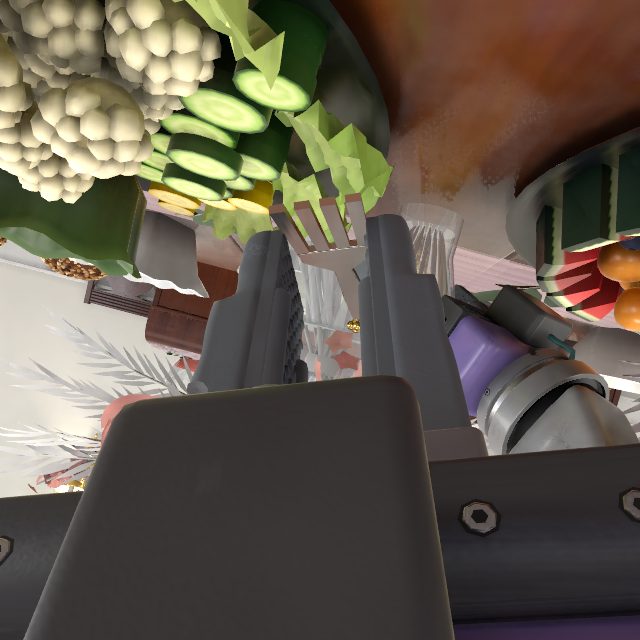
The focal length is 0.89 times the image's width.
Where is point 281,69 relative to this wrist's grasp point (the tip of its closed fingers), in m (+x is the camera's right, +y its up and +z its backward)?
(-0.017, 0.075, -0.048)

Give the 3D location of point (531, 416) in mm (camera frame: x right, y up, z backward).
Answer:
(107, -49, -289)

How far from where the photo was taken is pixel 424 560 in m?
0.04

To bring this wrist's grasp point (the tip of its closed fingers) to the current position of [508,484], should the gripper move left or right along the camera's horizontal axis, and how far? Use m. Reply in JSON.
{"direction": "right", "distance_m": 0.019}

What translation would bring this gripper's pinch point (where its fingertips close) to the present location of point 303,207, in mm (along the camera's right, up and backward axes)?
(-7, 11, 25)

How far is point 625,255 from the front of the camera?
1.107 ft

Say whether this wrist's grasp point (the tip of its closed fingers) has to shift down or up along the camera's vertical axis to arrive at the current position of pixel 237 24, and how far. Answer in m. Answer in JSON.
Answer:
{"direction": "up", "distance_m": 0.068}

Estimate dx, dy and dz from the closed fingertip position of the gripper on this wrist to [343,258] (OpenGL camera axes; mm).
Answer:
(4, 4, -18)

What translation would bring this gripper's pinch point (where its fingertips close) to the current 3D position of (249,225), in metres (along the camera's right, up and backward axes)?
(-0.064, 0.067, -0.335)

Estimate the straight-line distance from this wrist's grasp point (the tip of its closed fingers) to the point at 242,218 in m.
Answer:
0.34

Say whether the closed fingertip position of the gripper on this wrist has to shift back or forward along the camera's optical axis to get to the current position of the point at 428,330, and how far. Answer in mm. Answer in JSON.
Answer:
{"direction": "back", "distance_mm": 49}

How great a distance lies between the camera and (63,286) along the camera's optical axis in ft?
9.12

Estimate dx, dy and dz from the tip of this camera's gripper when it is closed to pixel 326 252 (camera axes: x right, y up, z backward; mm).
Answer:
(-2, 5, -10)

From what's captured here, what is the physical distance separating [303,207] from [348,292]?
9.5 cm

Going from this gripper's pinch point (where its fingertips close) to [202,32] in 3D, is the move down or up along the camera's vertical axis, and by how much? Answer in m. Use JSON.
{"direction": "up", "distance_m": 0.091}

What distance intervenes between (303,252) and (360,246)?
0.054 feet

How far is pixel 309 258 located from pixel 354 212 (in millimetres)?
37

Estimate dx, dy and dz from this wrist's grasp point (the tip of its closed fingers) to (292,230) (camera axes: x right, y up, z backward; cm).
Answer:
(-1.0, 0.8, 1.1)

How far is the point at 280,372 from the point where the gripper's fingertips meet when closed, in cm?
5.5

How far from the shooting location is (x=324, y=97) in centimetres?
27.3
